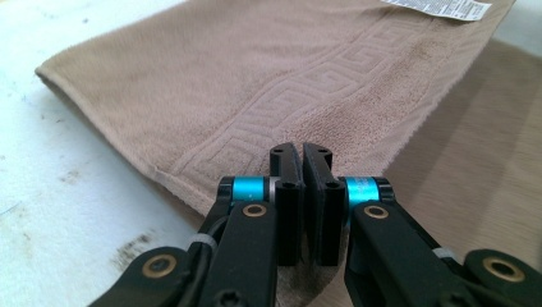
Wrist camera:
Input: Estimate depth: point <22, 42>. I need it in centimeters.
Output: 26.0 cm
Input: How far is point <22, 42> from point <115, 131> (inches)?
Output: 6.8 in
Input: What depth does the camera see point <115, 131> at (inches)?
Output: 7.3 in
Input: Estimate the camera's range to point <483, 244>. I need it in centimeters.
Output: 16.4 cm
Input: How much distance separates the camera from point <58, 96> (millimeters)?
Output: 215 mm
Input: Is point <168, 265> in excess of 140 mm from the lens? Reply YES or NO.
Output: NO
